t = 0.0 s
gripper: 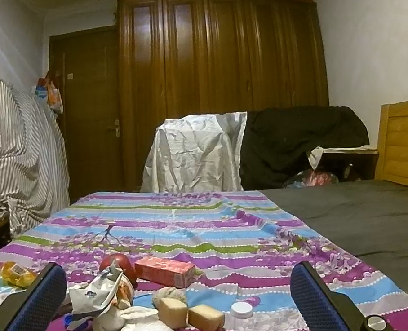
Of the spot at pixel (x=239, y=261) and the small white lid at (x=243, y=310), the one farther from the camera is the spot at pixel (x=239, y=261).
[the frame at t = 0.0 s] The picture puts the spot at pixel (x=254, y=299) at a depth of 44.4 cm.
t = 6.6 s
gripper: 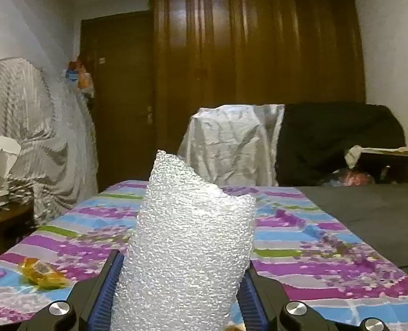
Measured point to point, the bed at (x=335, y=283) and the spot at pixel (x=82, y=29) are 322.3 cm apart.
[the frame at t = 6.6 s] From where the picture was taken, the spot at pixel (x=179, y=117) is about 222.9 cm away.
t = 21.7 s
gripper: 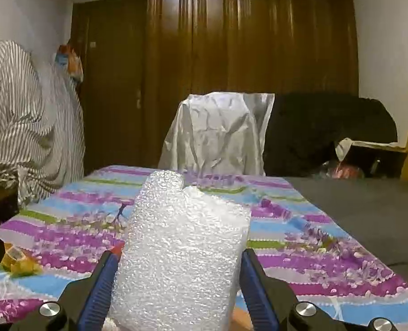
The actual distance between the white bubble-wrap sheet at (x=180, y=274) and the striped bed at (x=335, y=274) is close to 48.9 cm.
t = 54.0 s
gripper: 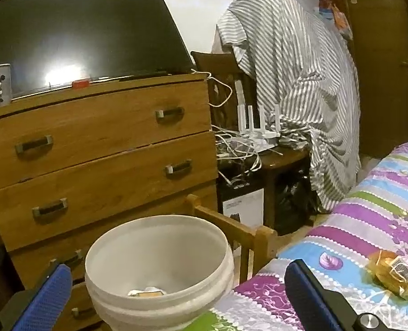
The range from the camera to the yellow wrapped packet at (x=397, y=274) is 29.6 cm.
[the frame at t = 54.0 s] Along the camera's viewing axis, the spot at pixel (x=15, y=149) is 58.4 cm out.
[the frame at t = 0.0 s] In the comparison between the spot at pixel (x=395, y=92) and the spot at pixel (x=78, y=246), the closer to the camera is the spot at pixel (x=78, y=246).
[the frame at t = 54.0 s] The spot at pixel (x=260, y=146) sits 126.5 cm from the camera.
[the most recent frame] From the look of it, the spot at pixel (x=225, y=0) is 145.8 cm from the camera.
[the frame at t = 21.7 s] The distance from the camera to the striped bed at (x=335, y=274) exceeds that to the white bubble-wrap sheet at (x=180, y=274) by 36.8 cm.
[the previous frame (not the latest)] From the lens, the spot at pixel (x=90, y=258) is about 47.8 cm away.
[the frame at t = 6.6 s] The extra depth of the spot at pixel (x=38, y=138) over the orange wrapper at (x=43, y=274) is 103.6 cm.
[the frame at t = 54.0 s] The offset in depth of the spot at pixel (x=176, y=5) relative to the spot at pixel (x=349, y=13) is -83.6 cm.
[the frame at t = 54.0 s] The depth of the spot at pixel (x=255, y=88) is 147.7 cm.
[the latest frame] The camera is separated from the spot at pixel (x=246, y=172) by 113.2 cm.
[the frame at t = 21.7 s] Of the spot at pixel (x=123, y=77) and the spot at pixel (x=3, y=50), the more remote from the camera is the spot at pixel (x=123, y=77).
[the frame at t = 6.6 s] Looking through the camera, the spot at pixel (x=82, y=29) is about 263.2 cm away.
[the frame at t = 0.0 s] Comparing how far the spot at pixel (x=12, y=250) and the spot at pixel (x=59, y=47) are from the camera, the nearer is the spot at pixel (x=12, y=250).
